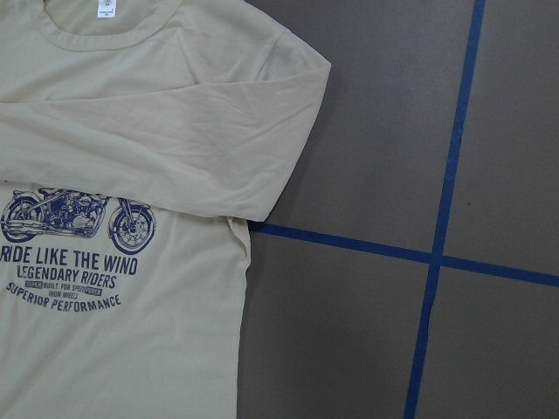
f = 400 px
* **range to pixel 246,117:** 0.403m
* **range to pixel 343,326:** 0.383m
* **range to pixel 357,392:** 0.377m
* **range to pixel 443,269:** 0.377m
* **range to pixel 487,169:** 0.379m
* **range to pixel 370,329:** 0.380m
